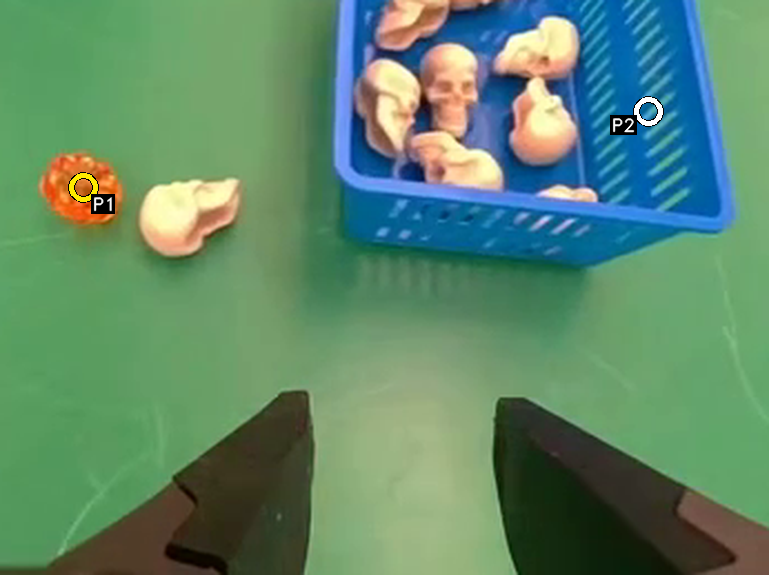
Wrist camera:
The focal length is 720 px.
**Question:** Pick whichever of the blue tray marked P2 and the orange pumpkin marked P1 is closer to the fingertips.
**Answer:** It's the orange pumpkin that's closer.

